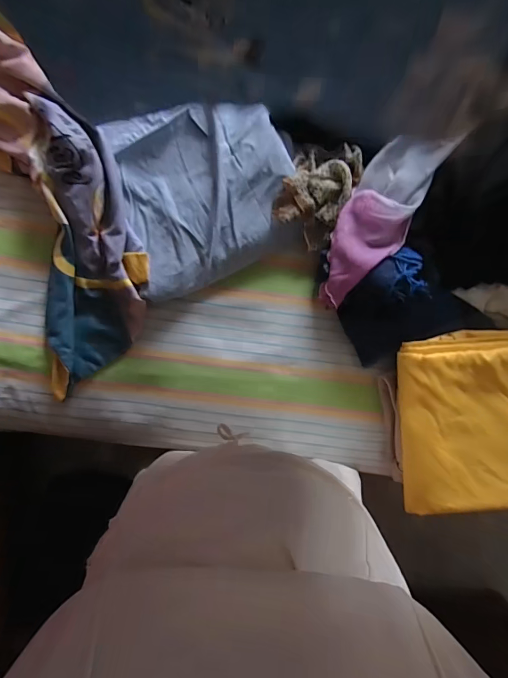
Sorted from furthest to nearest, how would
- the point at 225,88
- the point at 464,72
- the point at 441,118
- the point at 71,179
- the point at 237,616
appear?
the point at 71,179 → the point at 225,88 → the point at 441,118 → the point at 464,72 → the point at 237,616

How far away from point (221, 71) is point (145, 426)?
0.580m

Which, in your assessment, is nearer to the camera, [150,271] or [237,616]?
[237,616]

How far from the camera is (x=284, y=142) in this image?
0.679 m

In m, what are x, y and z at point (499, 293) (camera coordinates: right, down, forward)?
(0.432, -0.077, 0.670)

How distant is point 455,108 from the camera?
0.388m

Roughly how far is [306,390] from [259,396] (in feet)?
0.318

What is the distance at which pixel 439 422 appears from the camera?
2.083 ft

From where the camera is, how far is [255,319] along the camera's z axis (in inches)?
27.72

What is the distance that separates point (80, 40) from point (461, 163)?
532 mm

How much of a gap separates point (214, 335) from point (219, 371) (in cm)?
8.0

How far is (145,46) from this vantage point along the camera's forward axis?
0.369 metres

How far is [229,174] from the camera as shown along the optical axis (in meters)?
0.644

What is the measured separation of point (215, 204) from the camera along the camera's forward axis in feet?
2.117

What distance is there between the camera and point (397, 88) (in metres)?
0.397

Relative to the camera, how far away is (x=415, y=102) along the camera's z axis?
406mm

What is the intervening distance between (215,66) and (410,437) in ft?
2.018

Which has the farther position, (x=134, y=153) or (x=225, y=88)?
(x=134, y=153)

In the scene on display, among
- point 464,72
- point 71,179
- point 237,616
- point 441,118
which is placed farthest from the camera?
point 71,179

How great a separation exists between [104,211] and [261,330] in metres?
0.342

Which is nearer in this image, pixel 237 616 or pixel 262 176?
pixel 237 616

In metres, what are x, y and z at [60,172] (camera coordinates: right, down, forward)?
(-0.315, -0.270, 0.623)

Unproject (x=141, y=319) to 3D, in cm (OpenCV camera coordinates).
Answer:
(-20.3, -3.4, 68.0)
